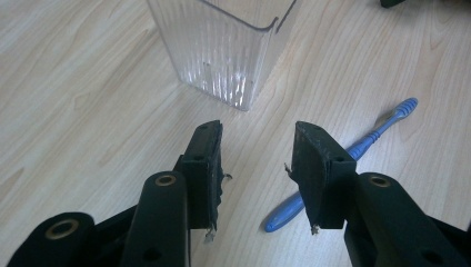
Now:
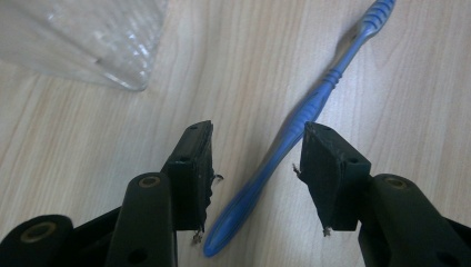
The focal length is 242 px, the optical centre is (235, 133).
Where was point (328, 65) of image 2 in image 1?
[369, 129]
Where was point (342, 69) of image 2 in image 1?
[381, 132]
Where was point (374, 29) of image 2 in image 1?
[403, 115]
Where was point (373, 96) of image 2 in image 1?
[397, 157]
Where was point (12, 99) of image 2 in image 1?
[159, 92]
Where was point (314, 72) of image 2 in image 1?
[360, 132]
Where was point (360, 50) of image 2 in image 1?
[391, 127]
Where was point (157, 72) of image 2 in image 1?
[257, 103]
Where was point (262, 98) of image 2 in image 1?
hidden
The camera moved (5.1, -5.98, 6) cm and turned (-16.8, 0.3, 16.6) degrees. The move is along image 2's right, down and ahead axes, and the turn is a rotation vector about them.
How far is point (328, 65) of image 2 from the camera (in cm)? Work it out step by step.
In image 1: (369, 129)
Lens distortion: small
Without the rotation = (369, 129) rotated by (16.8, -0.3, -16.6) degrees = (359, 15)
Disparity in y = 15 - 65 = -50 px
Pixels from centre = 15 - 133 = -118 px
Depth = (focal length * move down - pixels from centre * move ahead) / disparity = (242 * (-5.98) - (-118) * 6) / (-50) = (-1447.16 - (-708)) / (-50) = -739.16 / (-50) = 14.8 cm
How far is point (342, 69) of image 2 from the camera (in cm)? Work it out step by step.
In image 1: (381, 132)
Lens distortion: small
Without the rotation = (381, 132) rotated by (16.8, -0.3, -16.6) degrees = (372, 14)
Disparity in y = 14 - 69 = -55 px
Pixels from centre = 14 - 133 = -119 px
Depth = (focal length * move down - pixels from centre * move ahead) / disparity = (242 * (-5.98) - (-119) * 6) / (-55) = (-1447.16 - (-714)) / (-55) = -733.16 / (-55) = 13.3 cm
